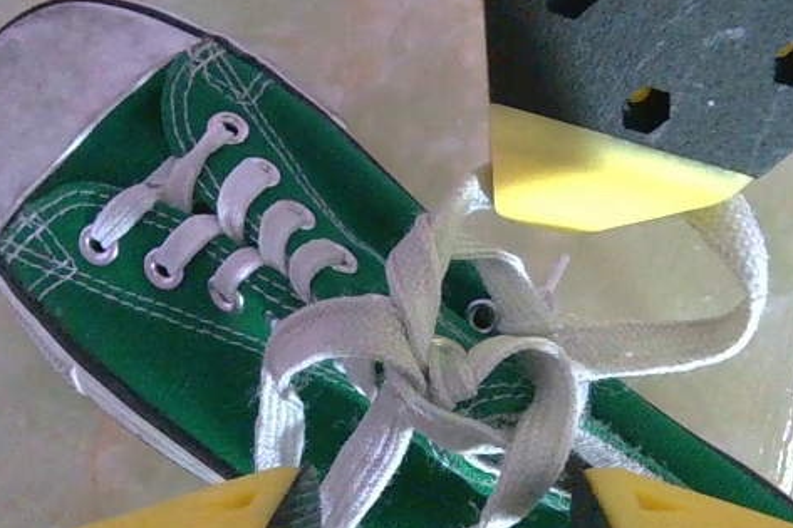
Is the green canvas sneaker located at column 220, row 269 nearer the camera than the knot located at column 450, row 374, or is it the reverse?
the knot

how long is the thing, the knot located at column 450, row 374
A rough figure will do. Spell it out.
one centimetre

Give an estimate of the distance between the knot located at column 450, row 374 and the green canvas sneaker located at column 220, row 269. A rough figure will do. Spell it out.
six centimetres

